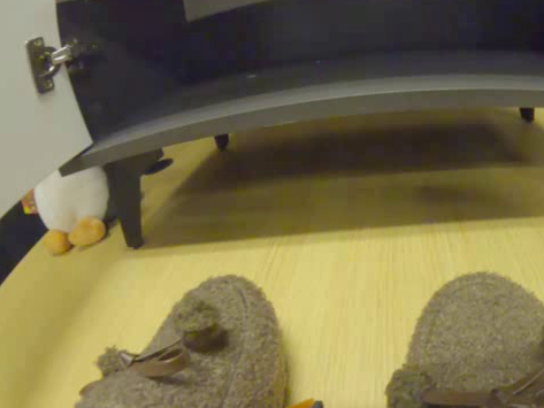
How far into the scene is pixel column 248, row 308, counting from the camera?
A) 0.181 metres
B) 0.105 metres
A)
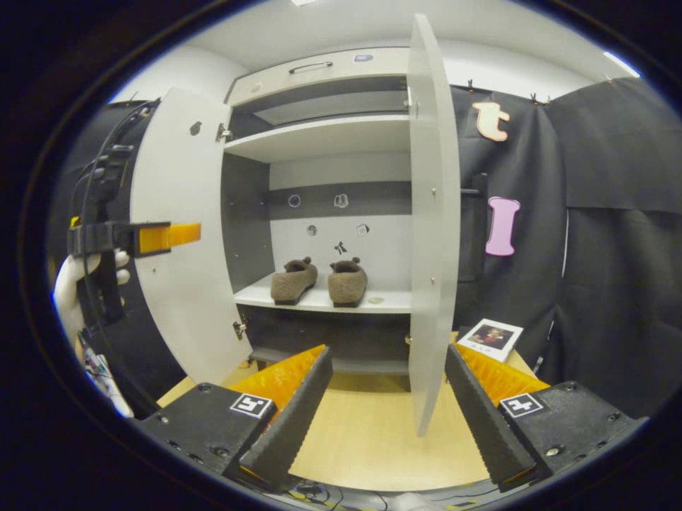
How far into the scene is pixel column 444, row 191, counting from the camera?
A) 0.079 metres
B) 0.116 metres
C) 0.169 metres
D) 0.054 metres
C)
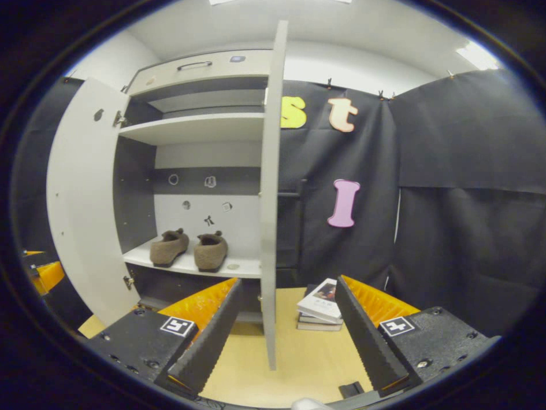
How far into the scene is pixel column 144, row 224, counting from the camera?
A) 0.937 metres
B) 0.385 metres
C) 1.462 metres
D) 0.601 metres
D)
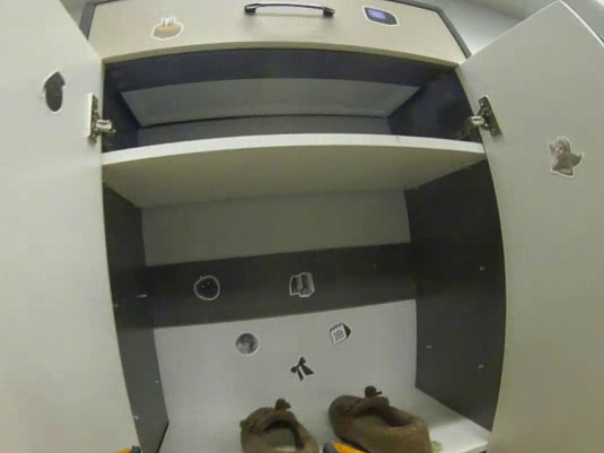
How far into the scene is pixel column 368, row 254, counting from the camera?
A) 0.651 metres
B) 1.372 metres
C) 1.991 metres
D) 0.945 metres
A)
